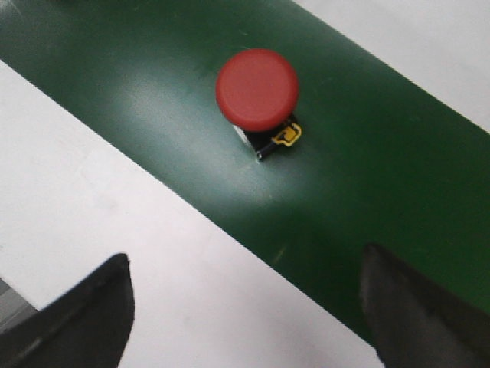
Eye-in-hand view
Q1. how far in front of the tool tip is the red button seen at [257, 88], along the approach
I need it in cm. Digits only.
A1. 6.1

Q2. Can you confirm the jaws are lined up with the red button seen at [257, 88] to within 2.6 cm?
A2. no

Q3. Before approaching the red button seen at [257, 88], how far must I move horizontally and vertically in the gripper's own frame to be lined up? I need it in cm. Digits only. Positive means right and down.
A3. 0.3, -4.9

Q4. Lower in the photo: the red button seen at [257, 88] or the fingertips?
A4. the fingertips

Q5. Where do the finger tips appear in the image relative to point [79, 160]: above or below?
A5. below

